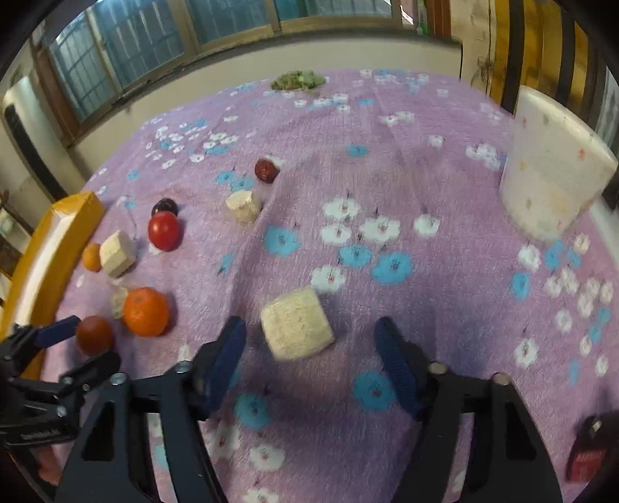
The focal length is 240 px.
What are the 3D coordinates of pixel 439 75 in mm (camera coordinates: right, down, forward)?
(316, -436, 375)

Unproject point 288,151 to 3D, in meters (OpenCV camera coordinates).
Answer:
(-0.019, -0.110, 0.228)

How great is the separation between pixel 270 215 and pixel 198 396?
138 mm

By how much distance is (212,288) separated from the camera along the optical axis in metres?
0.15

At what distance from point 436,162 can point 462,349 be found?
0.17 metres

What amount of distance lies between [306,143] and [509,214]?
21.2cm

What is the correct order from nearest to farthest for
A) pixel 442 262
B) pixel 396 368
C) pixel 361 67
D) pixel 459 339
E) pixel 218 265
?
pixel 396 368 → pixel 459 339 → pixel 442 262 → pixel 218 265 → pixel 361 67

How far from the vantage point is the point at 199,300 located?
0.15 meters

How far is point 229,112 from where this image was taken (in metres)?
0.35

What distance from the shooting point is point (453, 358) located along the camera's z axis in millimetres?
102

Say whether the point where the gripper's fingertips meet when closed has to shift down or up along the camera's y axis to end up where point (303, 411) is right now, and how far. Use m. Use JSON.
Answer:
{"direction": "down", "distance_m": 0.041}

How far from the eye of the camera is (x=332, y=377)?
11.0 cm

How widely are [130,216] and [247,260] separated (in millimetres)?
192

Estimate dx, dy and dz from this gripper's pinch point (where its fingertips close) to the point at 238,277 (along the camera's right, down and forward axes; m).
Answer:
(-0.044, -0.024, 0.013)

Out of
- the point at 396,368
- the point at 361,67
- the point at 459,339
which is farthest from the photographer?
the point at 361,67

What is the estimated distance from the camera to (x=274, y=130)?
26.5 centimetres

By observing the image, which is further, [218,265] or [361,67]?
[361,67]

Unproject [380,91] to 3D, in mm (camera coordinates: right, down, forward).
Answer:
(123, -282, 316)

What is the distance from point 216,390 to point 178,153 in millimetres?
339

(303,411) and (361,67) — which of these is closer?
(303,411)

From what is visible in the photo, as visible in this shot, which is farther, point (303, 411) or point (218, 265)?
point (218, 265)

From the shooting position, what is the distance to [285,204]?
184 millimetres

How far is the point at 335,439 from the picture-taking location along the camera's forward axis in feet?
0.30

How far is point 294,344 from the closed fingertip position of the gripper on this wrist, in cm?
2.8

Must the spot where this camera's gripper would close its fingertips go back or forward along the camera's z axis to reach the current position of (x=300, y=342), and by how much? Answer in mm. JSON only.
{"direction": "back", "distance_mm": 27}

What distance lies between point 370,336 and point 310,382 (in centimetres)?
4.0

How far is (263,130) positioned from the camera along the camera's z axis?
27.2 cm
